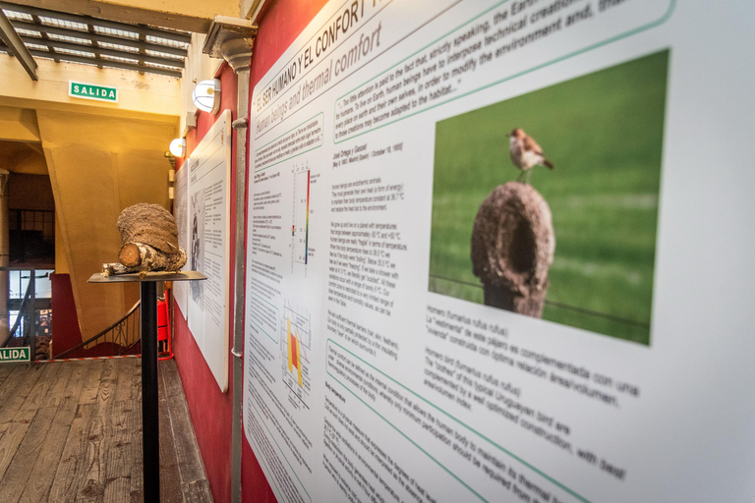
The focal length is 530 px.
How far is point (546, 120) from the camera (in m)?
0.616
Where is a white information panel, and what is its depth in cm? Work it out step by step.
Location: (210, 244)
Edge pixels: (218, 385), (220, 114)
Size in the image = sqrt((220 - 218)^2 + (385 - 114)^2) = 271 px
Real size ≈ 112.2 cm
Depth = focal length * real size / size in the image = 530 * 112.2 / 271 = 219.4 cm
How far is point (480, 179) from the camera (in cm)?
67.7
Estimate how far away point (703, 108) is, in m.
0.527
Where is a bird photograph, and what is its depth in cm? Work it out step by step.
Location: (575, 191)
Edge pixels: (557, 320), (566, 79)
Size in the image = sqrt((566 - 557)^2 + (320 - 79)^2) = 241 px
Real size ≈ 27.1 cm
Depth = focal length * real size / size in the image = 530 * 27.1 / 241 = 59.6 cm
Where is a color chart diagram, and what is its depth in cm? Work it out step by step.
Location: (296, 355)
Edge pixels: (291, 306), (299, 408)
Size in the image = sqrt((299 - 291)^2 + (408 - 306)^2) = 102 px
Real size ≈ 22.7 cm
Depth = focal length * real size / size in the image = 530 * 22.7 / 102 = 118.0 cm
